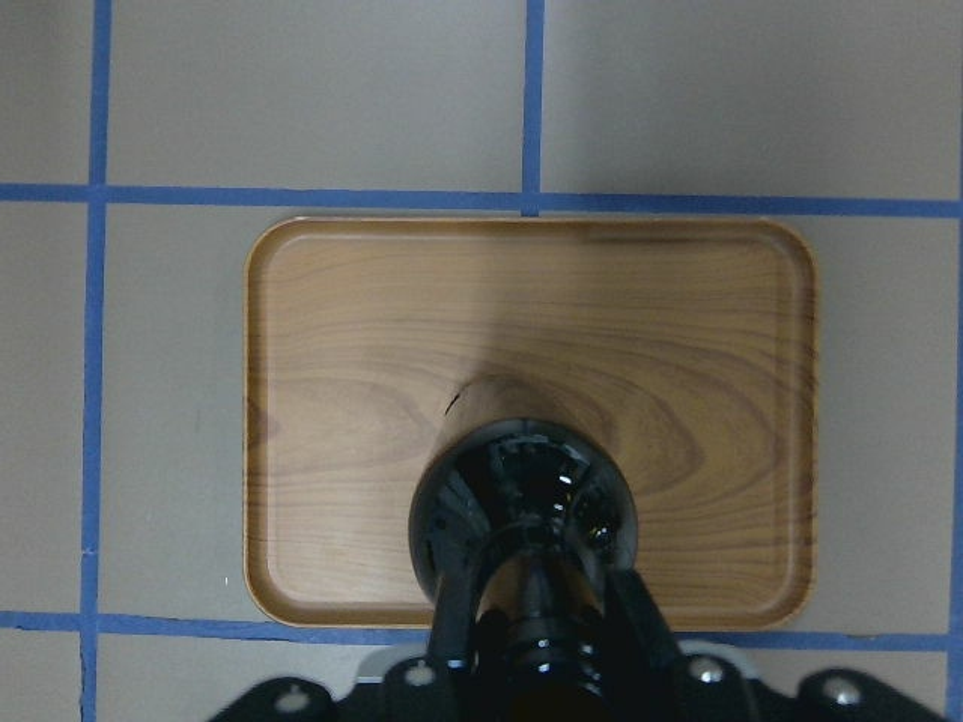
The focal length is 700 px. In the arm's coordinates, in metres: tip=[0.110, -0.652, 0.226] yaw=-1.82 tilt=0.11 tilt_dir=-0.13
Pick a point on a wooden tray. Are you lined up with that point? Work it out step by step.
Wooden tray: at (670, 330)
Where the gripper would land: (539, 613)
Error right in the picture ≈ 0.086 m
Error up in the picture ≈ 0.076 m
Picture right, in the arm's axes = (cos(yaw), sin(yaw)) = (cos(-1.82), sin(-1.82)) = (-0.247, -0.969)
Picture up, in the arm's axes = (-sin(yaw), cos(yaw)) = (0.969, -0.247)
Move = error right × picture right + error up × picture up = 0.086 × (-0.247, -0.969) + 0.076 × (0.969, -0.247) = (0.052, -0.102) m
New position = tip + move = (0.110, -0.652) + (0.052, -0.102) = (0.162, -0.754) m
Distance to move = √(0.052² + (-0.102)²) = 0.114 m
Lined up (within 0.02 m)? 0.114 ≥ 0.02, so no
